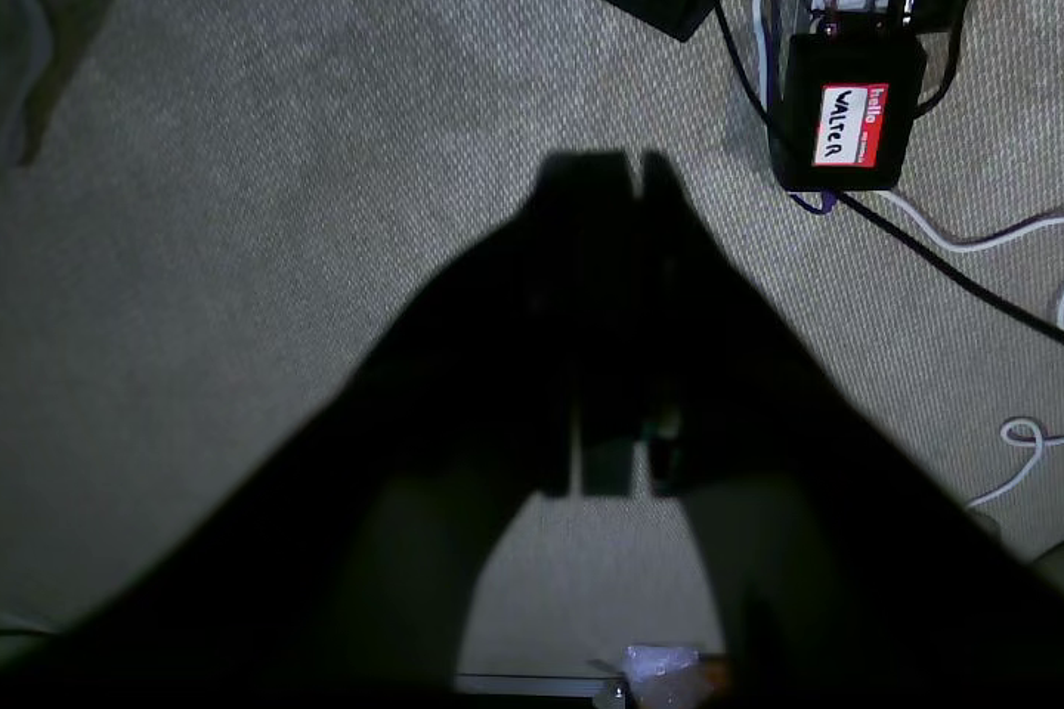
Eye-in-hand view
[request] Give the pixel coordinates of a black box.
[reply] (847, 114)
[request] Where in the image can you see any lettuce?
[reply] lettuce not visible
